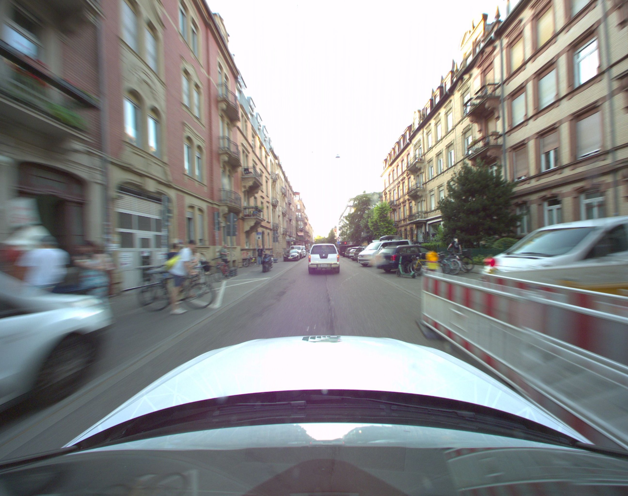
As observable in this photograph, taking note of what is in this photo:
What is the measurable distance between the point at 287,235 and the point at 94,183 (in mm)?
40736

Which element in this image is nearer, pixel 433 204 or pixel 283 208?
pixel 433 204

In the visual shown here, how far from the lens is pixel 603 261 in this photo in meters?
4.33

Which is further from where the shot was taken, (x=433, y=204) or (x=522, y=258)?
(x=433, y=204)

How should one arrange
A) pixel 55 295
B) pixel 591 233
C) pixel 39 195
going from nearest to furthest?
pixel 55 295 < pixel 591 233 < pixel 39 195

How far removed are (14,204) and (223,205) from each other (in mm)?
10435

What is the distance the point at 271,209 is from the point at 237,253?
51.6 feet

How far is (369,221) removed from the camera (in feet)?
124

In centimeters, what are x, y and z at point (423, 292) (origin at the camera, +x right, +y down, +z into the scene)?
(193, 83, 434)

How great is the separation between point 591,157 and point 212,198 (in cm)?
1576

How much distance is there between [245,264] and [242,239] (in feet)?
7.16

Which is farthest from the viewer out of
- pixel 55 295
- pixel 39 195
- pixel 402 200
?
pixel 402 200

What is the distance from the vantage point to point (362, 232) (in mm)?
46307

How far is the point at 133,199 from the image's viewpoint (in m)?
8.84

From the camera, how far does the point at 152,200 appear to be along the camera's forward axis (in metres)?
9.85

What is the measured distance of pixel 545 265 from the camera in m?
5.03

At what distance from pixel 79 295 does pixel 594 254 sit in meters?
8.72

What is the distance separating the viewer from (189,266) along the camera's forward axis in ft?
18.5

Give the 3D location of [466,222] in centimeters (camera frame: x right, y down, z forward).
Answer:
(961, -152, 1525)

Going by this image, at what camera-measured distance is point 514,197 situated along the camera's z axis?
627 inches

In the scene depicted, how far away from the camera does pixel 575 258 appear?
16.3ft

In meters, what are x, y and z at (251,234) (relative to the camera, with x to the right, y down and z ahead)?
(-6.44, -1.16, 22.55)

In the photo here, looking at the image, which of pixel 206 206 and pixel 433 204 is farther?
pixel 433 204
